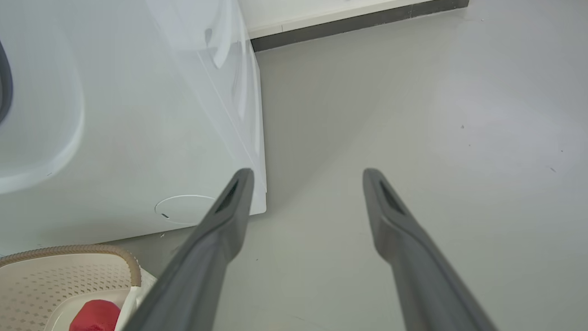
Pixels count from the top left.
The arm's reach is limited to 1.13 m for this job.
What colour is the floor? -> The floor is grey.
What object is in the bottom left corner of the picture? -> A laundry basket
Distance of the dark skirting strip at pixel (362,21) relative to the surface at (288,293), in inches? -> Close to 31.2 inches.
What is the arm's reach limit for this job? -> 1.13 m
does the dark skirting strip at pixel (362,21) sit closer to the lens than the surface at (410,62) does -> no
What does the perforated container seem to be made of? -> Plastic
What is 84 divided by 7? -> 12
